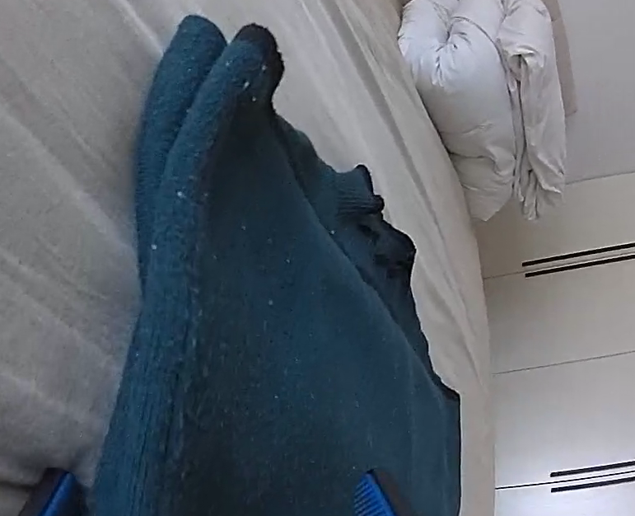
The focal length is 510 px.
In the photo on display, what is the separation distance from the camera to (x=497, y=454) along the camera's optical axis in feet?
5.936

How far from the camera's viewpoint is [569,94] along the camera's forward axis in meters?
1.984

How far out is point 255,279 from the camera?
16.6 cm

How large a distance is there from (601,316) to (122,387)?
2.267 meters

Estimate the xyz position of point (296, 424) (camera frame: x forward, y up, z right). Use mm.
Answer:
(171, -58, -6)

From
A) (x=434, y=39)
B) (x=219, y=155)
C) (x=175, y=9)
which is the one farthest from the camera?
(x=434, y=39)

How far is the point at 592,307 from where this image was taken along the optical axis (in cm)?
199.6

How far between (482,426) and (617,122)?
1.948m

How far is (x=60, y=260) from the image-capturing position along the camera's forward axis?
0.104m

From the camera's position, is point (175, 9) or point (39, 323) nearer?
point (39, 323)

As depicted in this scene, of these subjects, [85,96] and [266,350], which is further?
[266,350]

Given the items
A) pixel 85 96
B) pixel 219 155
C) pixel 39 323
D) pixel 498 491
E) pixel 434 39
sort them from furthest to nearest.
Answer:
pixel 498 491
pixel 434 39
pixel 219 155
pixel 85 96
pixel 39 323

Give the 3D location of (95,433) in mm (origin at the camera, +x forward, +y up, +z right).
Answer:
(103, -40, -51)

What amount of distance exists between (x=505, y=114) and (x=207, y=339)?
131.7 cm

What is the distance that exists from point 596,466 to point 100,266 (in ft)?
6.639

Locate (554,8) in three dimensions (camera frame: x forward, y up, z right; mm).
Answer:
(1623, 976, 947)

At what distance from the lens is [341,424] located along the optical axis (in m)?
0.206

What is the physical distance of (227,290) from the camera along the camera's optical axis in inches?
5.76

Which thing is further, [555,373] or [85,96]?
[555,373]

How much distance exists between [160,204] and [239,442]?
0.236 feet

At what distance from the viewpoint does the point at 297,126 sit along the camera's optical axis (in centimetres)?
30.0

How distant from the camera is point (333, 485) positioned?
190mm

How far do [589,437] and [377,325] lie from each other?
1.860m
